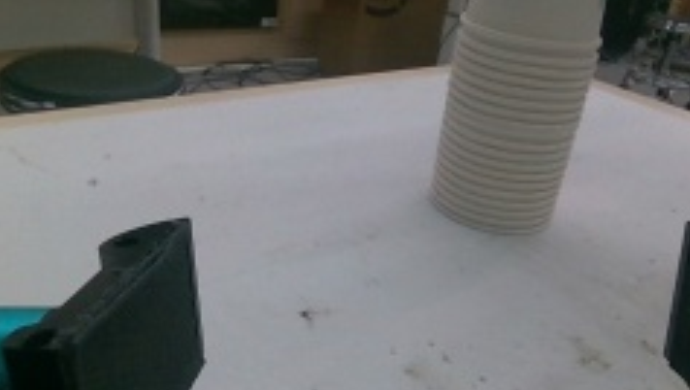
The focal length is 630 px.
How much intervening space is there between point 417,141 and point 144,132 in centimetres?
18.3

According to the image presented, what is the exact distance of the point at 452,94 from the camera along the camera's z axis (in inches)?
13.12

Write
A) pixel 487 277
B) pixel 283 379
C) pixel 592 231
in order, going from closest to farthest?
1. pixel 283 379
2. pixel 487 277
3. pixel 592 231

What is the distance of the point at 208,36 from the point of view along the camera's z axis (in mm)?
2745

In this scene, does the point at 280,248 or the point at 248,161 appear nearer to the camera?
the point at 280,248

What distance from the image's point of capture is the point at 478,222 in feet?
1.101

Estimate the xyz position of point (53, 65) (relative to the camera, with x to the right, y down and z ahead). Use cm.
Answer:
(-52.8, -23.3, 120.0)

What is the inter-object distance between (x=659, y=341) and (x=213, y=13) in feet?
8.891

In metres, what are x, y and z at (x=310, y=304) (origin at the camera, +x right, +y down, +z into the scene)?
(-0.014, 0.046, 0.263)

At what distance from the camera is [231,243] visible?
11.86 inches

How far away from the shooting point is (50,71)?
3.858ft

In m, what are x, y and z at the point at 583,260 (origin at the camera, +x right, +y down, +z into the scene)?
(0.124, 0.034, 0.321)

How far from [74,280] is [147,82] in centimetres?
97.3

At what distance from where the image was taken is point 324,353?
235 mm

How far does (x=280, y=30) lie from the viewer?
2.928 m

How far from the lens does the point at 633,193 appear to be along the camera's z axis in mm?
409

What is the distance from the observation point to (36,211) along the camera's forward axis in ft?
1.012

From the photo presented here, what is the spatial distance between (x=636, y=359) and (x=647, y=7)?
3.862 meters

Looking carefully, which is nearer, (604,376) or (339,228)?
(604,376)

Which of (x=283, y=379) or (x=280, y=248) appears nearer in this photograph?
(x=283, y=379)

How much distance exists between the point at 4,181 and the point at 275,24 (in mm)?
2691

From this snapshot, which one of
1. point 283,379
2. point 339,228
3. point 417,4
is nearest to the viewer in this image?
point 283,379

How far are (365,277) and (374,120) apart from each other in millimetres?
216
